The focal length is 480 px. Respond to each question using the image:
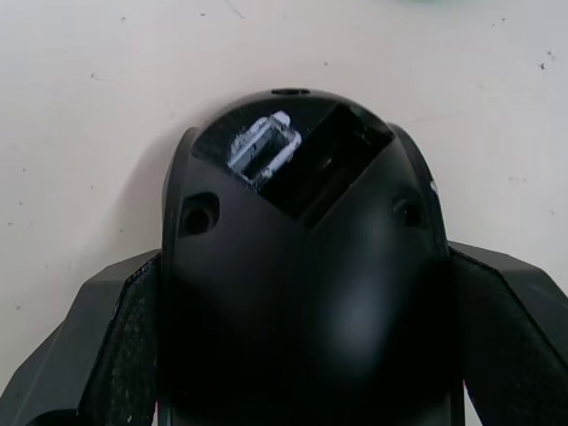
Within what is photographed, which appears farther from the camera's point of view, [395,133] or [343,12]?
[343,12]

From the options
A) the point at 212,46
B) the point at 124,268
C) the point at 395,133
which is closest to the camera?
the point at 124,268

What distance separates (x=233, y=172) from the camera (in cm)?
9.1

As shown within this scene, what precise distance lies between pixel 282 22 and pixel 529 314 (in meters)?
0.104

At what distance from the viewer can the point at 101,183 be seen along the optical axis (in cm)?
11.5

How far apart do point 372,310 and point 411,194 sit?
0.079 ft

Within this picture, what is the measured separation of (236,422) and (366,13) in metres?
0.117

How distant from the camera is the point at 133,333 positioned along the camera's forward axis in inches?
2.77

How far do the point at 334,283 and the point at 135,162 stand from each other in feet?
0.203

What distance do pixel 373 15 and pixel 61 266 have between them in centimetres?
11.0

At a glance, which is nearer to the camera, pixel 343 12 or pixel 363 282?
pixel 363 282

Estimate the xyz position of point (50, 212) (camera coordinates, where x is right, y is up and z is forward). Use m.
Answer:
(-0.056, 0.000, 0.112)

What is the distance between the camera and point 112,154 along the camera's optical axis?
11.8cm

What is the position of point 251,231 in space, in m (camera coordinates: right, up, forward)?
(-0.006, -0.003, 0.087)

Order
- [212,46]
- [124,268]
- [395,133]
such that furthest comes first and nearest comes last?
[212,46]
[395,133]
[124,268]

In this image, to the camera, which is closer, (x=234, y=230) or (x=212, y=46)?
(x=234, y=230)

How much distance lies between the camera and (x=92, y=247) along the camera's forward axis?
110 millimetres

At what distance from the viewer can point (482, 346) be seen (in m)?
0.079

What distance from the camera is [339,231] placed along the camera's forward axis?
88 millimetres

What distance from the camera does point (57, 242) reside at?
0.360 ft

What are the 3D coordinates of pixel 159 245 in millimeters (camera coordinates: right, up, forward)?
(-29, -8, 112)

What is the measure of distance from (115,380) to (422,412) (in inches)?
2.01

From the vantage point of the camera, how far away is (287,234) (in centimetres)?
8.7
